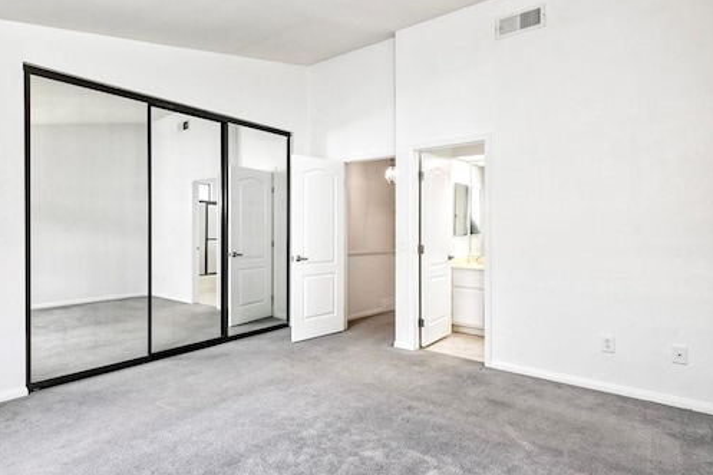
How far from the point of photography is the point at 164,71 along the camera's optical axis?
4.06 metres

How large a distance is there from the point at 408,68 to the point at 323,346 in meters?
3.04

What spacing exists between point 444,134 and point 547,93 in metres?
0.96

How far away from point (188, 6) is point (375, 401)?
3.40 m

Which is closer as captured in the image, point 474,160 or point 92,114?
point 92,114

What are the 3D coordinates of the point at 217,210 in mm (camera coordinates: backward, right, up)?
(-4935, -1632, 320)

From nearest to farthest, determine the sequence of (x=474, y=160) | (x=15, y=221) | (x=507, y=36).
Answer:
(x=15, y=221)
(x=507, y=36)
(x=474, y=160)

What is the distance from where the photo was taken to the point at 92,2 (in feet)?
10.0

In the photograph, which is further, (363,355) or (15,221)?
(363,355)

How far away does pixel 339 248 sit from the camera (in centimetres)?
520

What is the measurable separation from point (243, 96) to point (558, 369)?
163 inches

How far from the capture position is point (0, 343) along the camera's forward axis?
3083 millimetres

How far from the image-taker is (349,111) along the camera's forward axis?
508 cm

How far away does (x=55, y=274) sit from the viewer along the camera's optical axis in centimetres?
365

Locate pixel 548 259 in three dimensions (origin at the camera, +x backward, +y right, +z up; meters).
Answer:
(-3.62, 1.59, -0.18)

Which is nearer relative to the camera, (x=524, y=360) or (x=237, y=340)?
(x=524, y=360)

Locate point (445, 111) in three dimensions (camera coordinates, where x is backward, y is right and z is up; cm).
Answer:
(-417, 86, 123)

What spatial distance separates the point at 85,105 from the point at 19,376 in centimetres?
231

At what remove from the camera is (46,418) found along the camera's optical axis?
111 inches

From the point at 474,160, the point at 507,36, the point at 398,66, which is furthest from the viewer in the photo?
the point at 474,160

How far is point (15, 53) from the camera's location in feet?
10.2

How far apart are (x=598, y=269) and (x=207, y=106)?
396 centimetres

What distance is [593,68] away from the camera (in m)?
3.38
